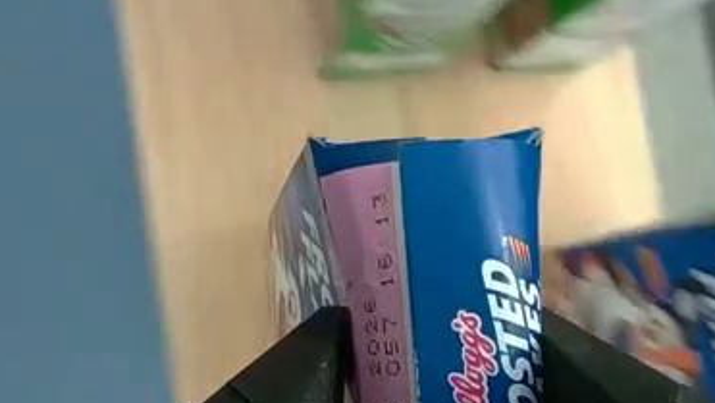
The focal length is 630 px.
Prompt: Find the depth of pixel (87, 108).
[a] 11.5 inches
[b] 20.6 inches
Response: [a]

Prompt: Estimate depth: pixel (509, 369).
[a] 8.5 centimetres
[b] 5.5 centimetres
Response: [a]

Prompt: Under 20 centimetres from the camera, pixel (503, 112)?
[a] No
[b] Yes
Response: [a]

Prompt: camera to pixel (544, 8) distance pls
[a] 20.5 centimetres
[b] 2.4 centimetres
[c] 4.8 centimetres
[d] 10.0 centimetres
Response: [a]

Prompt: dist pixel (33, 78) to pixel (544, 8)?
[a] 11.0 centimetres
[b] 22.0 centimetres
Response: [b]

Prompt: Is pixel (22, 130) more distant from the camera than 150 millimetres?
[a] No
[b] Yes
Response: [b]

